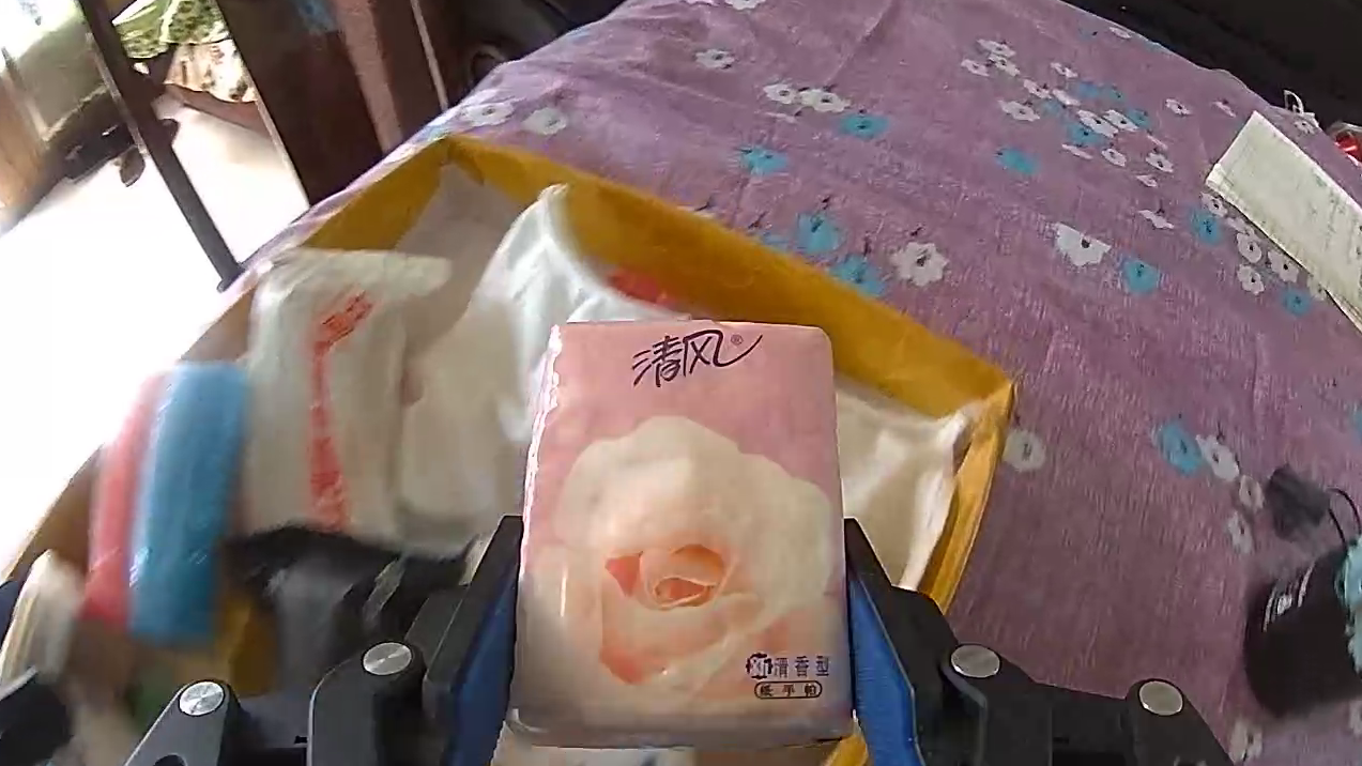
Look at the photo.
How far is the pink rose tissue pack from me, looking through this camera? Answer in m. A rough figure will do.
0.10 meters.

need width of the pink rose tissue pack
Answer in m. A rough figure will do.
0.05 meters.

